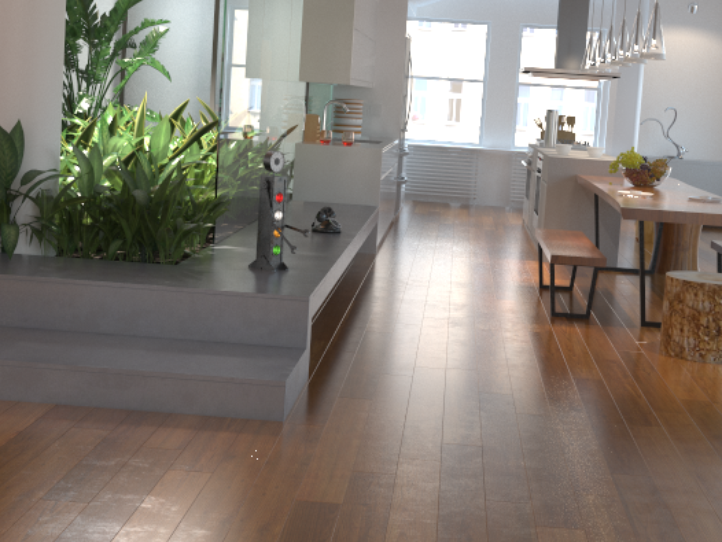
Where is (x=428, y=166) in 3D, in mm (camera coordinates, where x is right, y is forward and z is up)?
(806, 14354, 1236)

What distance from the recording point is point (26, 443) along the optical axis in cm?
410

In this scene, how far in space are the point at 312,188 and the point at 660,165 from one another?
2660 millimetres

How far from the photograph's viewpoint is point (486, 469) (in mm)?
4097

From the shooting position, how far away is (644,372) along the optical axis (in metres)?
5.74

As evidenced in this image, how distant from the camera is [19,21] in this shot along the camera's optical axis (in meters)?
5.65

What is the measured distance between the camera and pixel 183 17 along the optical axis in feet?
32.6

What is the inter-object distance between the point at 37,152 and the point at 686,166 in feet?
29.5

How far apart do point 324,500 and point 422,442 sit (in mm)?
746

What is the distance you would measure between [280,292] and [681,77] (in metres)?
9.47

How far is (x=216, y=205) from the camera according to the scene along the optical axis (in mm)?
6221

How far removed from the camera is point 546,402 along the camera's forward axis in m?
5.05

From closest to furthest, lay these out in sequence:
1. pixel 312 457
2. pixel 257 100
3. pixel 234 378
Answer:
pixel 312 457, pixel 234 378, pixel 257 100

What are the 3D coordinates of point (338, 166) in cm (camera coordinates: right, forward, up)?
(-17, 933, 80)

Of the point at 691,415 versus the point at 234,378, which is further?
the point at 691,415

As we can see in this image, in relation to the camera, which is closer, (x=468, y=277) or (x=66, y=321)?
(x=66, y=321)

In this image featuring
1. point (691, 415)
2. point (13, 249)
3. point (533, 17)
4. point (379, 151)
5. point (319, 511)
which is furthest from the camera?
point (533, 17)

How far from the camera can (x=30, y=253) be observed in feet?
19.1

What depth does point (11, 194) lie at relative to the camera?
5671 millimetres

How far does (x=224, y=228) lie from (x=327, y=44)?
2908mm

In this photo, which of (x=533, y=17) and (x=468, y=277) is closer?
(x=468, y=277)

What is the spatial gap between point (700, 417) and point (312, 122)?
5412 mm

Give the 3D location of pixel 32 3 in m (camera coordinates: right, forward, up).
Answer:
(-1.52, 5.65, 1.24)
